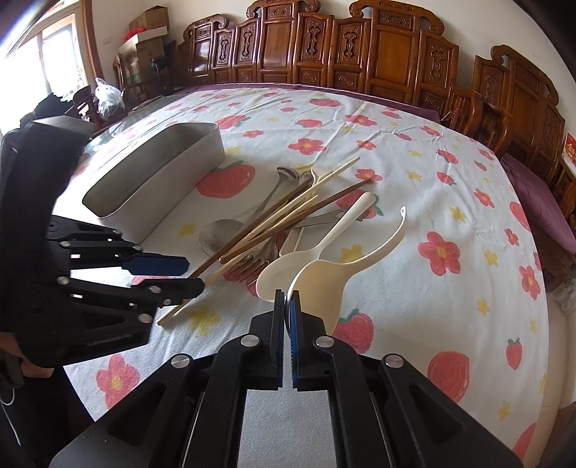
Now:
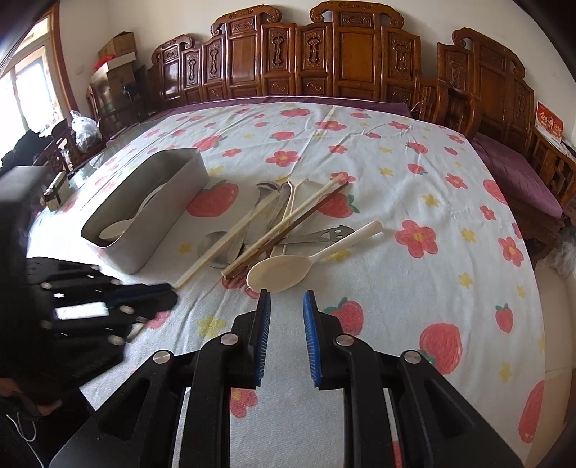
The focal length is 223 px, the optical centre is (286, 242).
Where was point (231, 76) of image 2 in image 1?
[263, 60]
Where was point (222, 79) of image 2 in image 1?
[253, 62]
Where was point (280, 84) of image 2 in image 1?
[312, 74]
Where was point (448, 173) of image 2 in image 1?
[476, 188]
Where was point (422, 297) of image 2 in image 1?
[437, 320]
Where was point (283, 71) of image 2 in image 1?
[316, 62]
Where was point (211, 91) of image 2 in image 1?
[240, 73]
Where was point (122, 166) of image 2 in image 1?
[139, 136]
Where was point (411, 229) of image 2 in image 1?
[435, 242]
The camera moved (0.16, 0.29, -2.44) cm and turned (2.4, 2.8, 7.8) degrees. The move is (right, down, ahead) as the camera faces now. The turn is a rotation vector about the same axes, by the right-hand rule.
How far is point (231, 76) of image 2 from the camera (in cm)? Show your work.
In image 1: (263, 60)
Lens distortion: too large to triangulate
Depth by eye ~ 112.3 cm
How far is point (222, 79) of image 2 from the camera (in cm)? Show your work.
In image 1: (253, 62)
Lens distortion: too large to triangulate
Depth by eye ~ 115.3 cm
